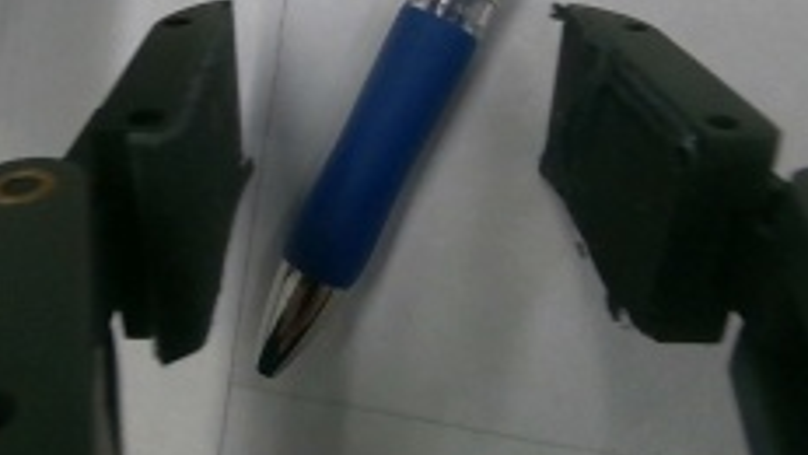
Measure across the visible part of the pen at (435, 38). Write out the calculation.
Actual size ≈ 1.1 cm
Endpoints: (395, 19), (471, 56)
Apparent size = √((471 − 395)² + (56 − 19)²) = 85 px
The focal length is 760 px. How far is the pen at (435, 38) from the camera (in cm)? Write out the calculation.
Depth = focal length × actual size ÷ apparent size = 760 × 1.1 ÷ 85 = 9.8 cm
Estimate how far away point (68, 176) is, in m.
0.072
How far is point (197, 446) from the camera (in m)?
0.113
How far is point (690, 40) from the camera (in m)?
0.106
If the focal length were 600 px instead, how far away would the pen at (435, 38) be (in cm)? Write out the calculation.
Depth = focal length × actual size ÷ apparent size = 600 × 1.1 ÷ 85 = 7.8 cm
